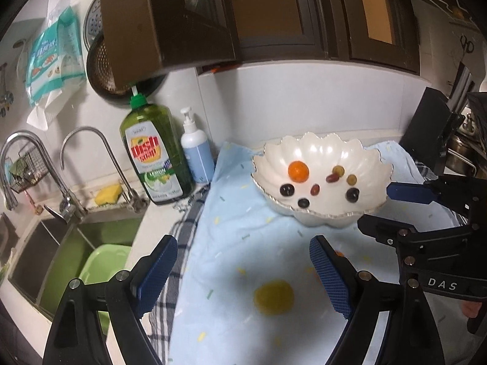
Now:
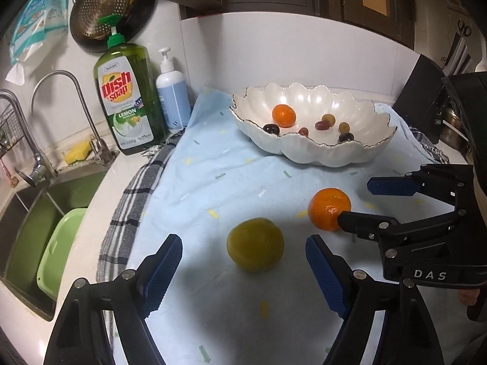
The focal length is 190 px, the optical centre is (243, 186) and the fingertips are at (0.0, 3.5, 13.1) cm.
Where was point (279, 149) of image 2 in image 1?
[292, 214]
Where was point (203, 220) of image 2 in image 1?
[234, 275]
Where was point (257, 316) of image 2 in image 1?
[273, 344]
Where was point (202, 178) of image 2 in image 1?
[230, 238]
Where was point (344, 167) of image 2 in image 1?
[348, 224]
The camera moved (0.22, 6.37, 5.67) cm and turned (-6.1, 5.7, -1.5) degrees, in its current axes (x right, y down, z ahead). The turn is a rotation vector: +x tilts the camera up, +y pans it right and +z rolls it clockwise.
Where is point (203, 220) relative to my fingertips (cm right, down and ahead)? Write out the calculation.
In image 1: (234, 275)
Lens distortion: too large to triangulate
Depth by eye ≈ 20.3 cm
Right of the camera = (x - centre x) * depth / focal length = (203 - 243) * 20.3 / 190 = -4.3 cm
Down from the camera = (y - centre y) * depth / focal length = (220 - 186) * 20.3 / 190 = 3.6 cm
Offset = (right, down, depth) - fingertips = (-4.3, 3.6, 20.3) - (0.0, 3.5, 13.1) = (-4.3, 0.1, 7.2) cm
Would the fingertips close on that exact spot? no
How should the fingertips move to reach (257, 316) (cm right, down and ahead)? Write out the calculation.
In image 1: (273, 344)
Lens distortion: too large to triangulate
Depth by eye ≈ 12.6 cm
Right of the camera ≈ 1.1 cm
Down from the camera ≈ 10.5 cm
Offset = (right, down, depth) - fingertips = (1.1, 10.5, 12.6) - (0.0, 3.5, 13.1) = (1.1, 7.0, -0.5) cm
Would the fingertips close on that exact spot? no
